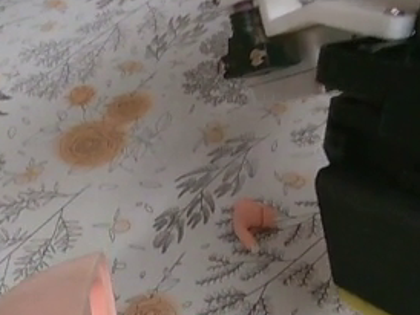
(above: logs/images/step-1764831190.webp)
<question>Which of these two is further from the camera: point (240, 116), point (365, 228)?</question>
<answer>point (240, 116)</answer>
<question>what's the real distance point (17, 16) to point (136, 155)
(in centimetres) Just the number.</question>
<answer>22.6</answer>
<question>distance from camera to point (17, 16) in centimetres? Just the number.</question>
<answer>52.2</answer>
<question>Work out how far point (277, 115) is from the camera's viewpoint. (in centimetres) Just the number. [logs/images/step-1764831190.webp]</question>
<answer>39.0</answer>
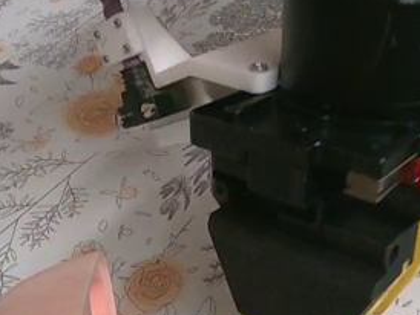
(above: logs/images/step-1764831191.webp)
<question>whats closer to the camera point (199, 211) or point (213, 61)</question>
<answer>point (213, 61)</answer>
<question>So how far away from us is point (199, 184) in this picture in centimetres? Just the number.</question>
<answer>32.9</answer>
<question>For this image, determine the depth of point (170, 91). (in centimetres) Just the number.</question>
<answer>21.8</answer>
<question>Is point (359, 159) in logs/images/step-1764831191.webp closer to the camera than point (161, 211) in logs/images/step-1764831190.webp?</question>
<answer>yes</answer>
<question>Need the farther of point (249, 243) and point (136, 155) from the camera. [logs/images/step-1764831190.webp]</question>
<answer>point (136, 155)</answer>
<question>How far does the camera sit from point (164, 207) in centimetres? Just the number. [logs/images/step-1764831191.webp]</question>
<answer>31.7</answer>
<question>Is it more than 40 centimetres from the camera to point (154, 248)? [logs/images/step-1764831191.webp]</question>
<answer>no</answer>
